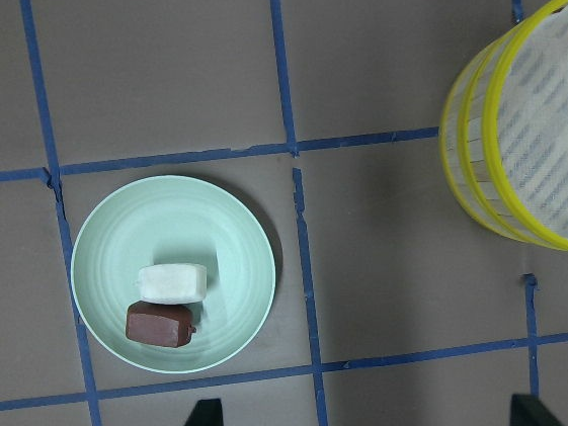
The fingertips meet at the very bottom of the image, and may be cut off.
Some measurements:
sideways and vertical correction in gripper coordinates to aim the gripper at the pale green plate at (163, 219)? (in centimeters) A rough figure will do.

Left: 18 centimeters and up: 4 centimeters

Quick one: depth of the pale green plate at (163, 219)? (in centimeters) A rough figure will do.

48 centimeters

